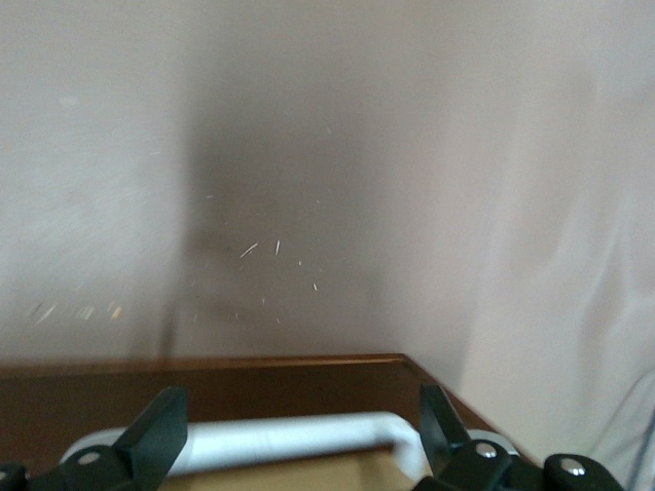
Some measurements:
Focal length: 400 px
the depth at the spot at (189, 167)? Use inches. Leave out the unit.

11.3

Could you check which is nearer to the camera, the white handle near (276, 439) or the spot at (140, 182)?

white handle near (276, 439)

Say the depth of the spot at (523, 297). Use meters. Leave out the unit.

0.430

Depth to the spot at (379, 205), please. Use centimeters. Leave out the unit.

34.8

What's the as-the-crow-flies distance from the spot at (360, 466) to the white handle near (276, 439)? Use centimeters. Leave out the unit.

4.6

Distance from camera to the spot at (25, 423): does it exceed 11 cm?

yes

